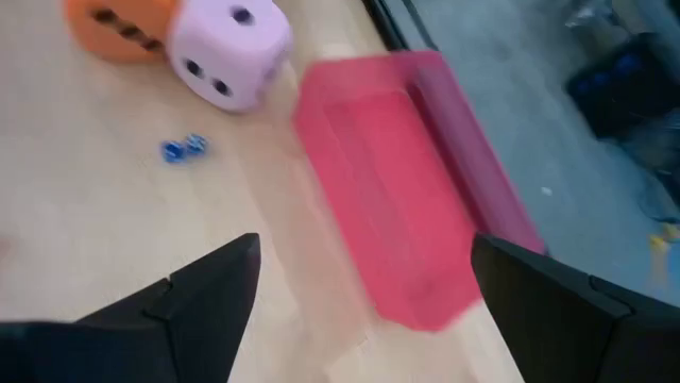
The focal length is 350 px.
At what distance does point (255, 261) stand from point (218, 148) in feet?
0.79

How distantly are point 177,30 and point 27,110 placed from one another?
0.427 feet

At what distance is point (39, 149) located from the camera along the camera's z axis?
256mm

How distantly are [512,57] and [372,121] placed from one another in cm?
220.8

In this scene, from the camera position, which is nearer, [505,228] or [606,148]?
[505,228]

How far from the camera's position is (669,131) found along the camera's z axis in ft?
7.18

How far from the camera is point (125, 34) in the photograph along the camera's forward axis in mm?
280

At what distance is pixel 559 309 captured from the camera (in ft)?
0.23

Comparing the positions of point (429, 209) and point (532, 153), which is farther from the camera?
point (532, 153)

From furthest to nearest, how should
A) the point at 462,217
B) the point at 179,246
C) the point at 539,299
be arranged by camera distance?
the point at 462,217 > the point at 179,246 > the point at 539,299

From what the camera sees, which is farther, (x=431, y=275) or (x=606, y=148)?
(x=606, y=148)

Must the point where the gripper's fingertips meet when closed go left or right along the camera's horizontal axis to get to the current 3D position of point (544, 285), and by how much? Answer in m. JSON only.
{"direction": "right", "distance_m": 0.034}

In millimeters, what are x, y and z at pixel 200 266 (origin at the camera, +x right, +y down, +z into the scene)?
(-32, 18, 80)

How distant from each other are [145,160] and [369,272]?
215mm

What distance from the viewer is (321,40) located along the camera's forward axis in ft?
1.35

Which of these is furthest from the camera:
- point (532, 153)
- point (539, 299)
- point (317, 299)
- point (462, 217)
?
point (532, 153)

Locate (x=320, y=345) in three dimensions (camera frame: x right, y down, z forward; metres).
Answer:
(-0.015, 0.133, 0.296)

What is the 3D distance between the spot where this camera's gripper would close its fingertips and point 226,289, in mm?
47

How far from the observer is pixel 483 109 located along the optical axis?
6.158ft

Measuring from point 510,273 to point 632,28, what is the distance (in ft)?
10.04

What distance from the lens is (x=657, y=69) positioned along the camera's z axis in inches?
76.39

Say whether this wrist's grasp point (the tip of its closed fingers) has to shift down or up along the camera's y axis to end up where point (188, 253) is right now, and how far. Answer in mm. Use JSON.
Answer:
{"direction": "down", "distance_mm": 32}

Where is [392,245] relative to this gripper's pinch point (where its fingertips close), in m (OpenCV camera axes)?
(0.046, 0.039, 0.251)

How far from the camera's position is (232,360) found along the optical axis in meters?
0.09

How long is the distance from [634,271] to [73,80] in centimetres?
259.1

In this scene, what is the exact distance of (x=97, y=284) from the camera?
0.24 m

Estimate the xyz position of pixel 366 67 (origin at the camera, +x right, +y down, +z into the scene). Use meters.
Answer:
(0.028, -0.124, 0.348)
